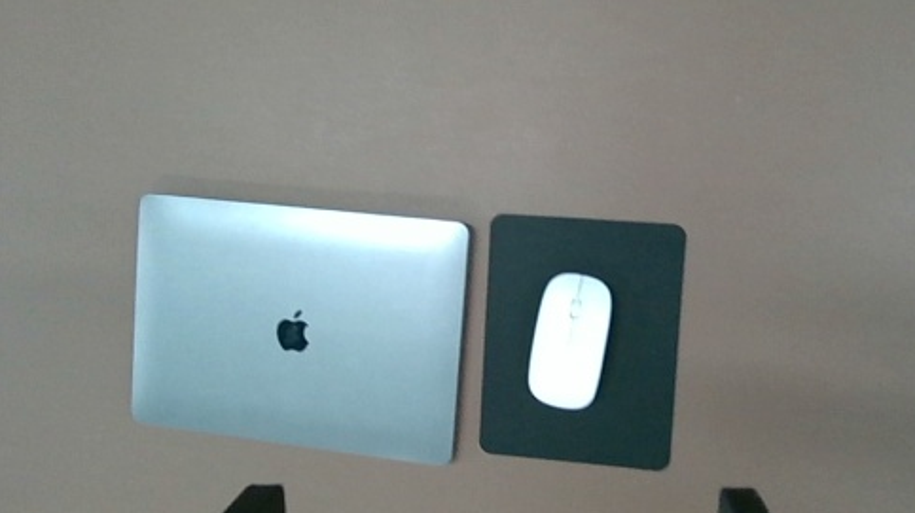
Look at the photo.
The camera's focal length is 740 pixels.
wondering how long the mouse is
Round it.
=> approx. 0.11 m
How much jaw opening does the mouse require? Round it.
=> approx. 0.06 m
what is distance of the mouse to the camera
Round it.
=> approx. 0.61 m
